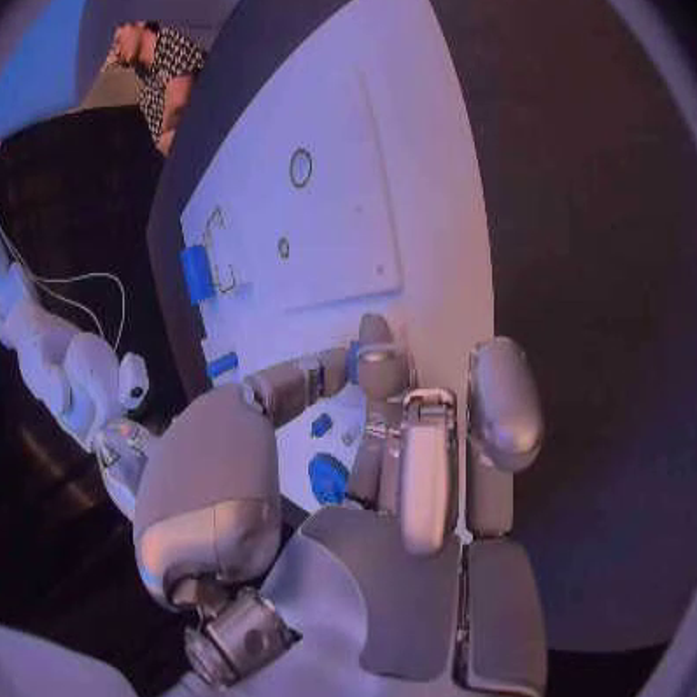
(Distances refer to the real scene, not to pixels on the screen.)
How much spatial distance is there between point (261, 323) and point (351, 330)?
0.10 m

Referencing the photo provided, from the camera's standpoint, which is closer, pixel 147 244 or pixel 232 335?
pixel 232 335

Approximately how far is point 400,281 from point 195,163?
0.32m

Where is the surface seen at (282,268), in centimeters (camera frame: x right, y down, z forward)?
(-5.2, -5.1, 18.2)

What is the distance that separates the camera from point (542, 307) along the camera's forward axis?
0.325 ft

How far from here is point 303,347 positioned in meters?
0.19

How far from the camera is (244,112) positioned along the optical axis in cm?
17.8

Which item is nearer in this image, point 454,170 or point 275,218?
point 454,170

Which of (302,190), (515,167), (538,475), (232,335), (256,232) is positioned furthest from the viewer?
(232,335)

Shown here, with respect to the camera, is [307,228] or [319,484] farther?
[319,484]

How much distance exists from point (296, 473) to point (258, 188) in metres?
0.25

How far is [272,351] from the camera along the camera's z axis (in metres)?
0.22

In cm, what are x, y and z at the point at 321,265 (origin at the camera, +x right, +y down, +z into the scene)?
(-1.8, -4.6, 15.9)

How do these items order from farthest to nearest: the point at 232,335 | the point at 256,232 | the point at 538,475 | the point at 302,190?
the point at 232,335 → the point at 256,232 → the point at 302,190 → the point at 538,475

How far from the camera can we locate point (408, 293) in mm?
136

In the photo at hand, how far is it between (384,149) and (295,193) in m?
0.07

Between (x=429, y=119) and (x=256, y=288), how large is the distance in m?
0.18

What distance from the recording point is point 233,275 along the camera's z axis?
0.21m

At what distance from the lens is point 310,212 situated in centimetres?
15.2

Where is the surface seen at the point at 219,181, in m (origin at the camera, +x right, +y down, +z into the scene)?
(-0.138, -0.151, 0.216)

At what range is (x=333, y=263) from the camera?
0.15m

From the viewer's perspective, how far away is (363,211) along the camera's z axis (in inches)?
5.21
